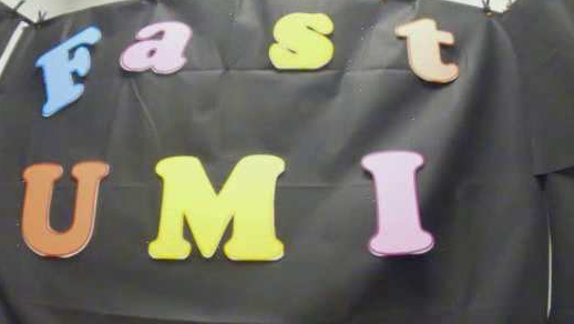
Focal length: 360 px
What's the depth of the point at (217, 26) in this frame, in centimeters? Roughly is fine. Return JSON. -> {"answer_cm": 113}
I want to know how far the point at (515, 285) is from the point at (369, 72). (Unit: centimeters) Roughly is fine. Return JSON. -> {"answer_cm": 82}
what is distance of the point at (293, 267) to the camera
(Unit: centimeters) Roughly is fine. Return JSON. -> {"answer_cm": 85}
